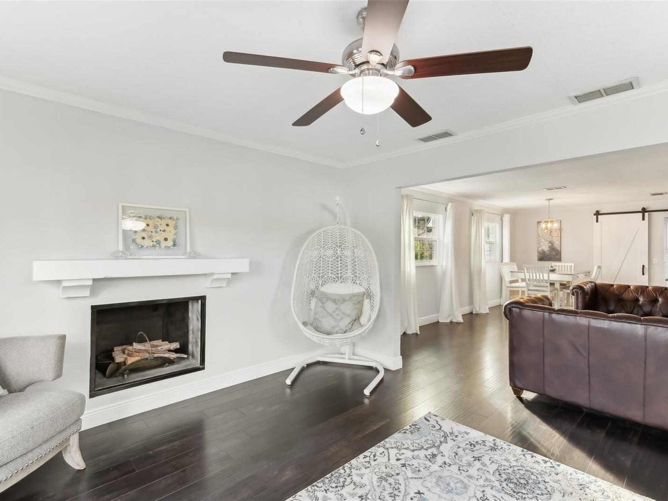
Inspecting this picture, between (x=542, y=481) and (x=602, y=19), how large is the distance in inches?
92.7

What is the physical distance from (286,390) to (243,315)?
2.64 feet

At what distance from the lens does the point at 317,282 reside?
400 centimetres

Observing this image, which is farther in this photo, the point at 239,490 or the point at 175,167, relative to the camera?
the point at 175,167

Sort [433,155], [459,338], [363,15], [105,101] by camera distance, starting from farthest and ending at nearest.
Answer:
1. [459,338]
2. [433,155]
3. [105,101]
4. [363,15]

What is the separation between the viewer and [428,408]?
296cm

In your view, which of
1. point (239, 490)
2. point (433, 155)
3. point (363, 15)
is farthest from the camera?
point (433, 155)

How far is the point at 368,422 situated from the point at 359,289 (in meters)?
1.52

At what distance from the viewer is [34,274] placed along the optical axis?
2.33m

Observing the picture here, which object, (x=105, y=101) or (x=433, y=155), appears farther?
(x=433, y=155)

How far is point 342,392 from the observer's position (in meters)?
3.26

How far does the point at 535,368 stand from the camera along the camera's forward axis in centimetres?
304

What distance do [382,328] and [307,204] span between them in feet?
5.30

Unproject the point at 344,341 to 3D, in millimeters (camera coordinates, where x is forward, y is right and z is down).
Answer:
(3390, 98, 839)

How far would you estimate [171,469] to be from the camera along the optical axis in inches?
83.0

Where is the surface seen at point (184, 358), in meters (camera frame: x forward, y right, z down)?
(3.33, -1.36, 0.98)

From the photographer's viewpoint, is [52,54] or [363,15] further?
[52,54]

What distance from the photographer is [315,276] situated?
157 inches

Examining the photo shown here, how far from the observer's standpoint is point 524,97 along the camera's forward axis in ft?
8.19

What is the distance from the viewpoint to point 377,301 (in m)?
3.70

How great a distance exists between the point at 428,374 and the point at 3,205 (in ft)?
12.2

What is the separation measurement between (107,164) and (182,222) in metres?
0.68

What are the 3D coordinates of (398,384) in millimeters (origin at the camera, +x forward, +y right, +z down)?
(3474, 610, 1267)
